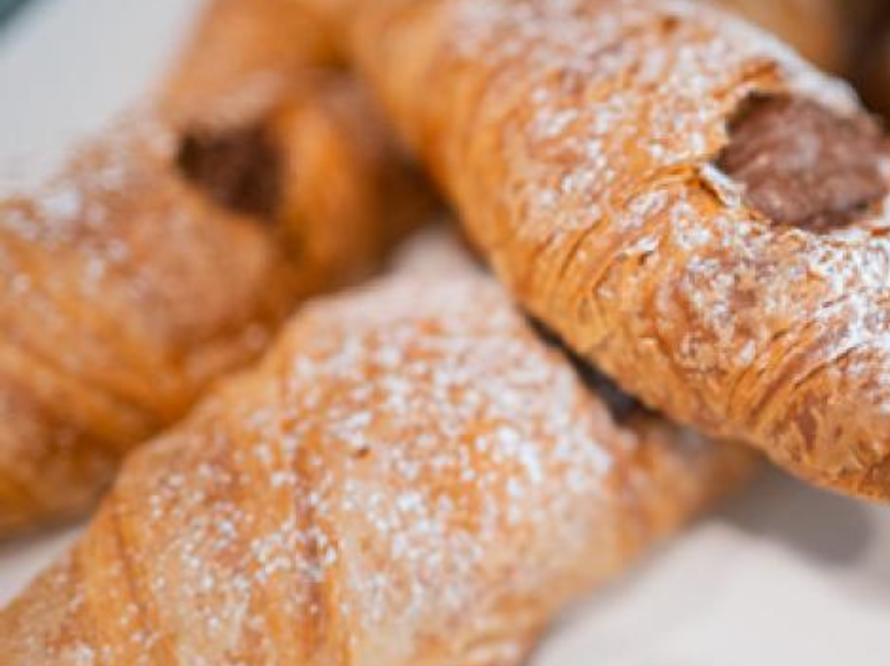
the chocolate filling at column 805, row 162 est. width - 2.6 centimetres
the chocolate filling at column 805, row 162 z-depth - 26.7 centimetres
